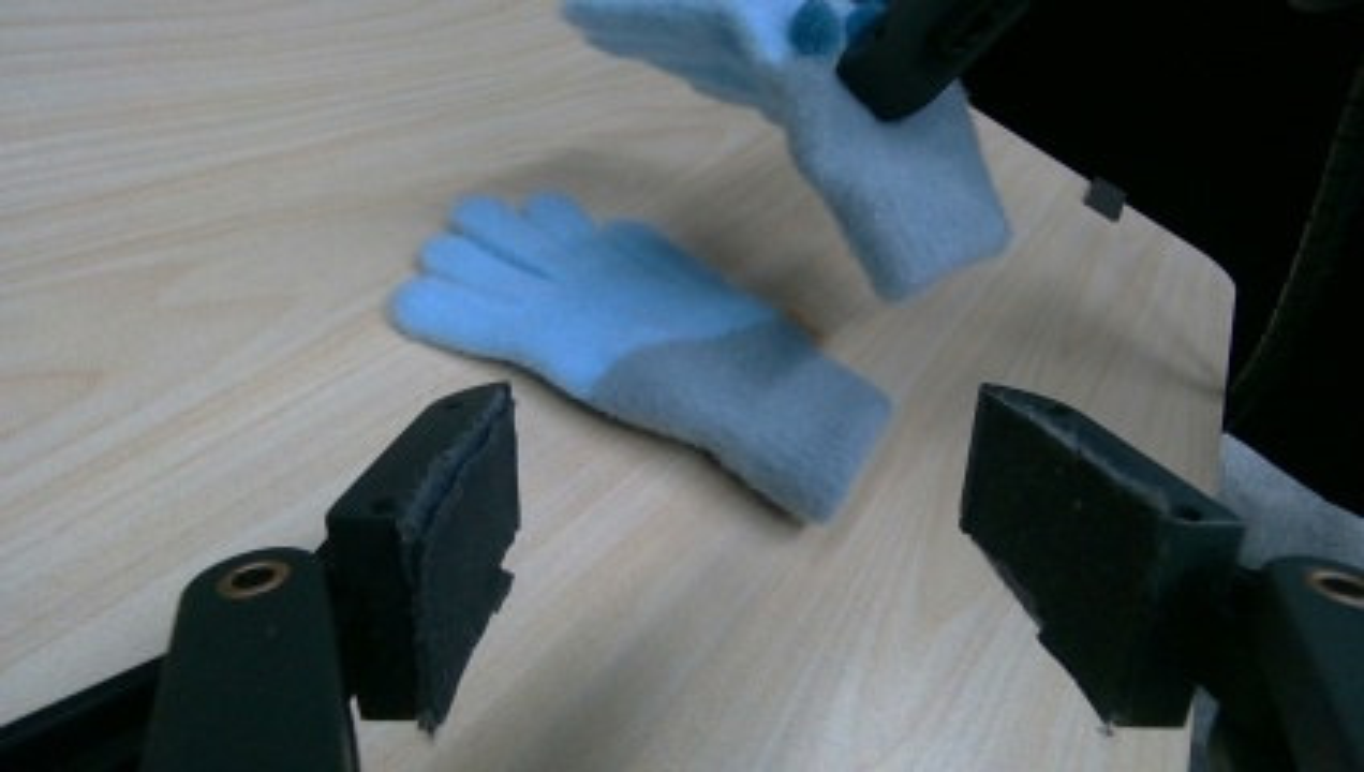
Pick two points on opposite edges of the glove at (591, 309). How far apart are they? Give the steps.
True size ≈ 13.1 cm
Endpoints: (435, 238), (873, 440)
Apparent size = √((873 - 435)² + (440 - 238)²) = 482 px
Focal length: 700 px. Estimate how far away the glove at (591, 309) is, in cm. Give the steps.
Depth = focal length · true size / apparent size = 700 · 13.1 / 482 = 19.0 cm
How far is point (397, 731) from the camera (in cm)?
10.7
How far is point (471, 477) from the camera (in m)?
0.081
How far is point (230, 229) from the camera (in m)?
0.179
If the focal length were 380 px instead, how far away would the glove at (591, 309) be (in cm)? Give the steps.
Depth = focal length · true size / apparent size = 380 · 13.1 / 482 = 10.3 cm
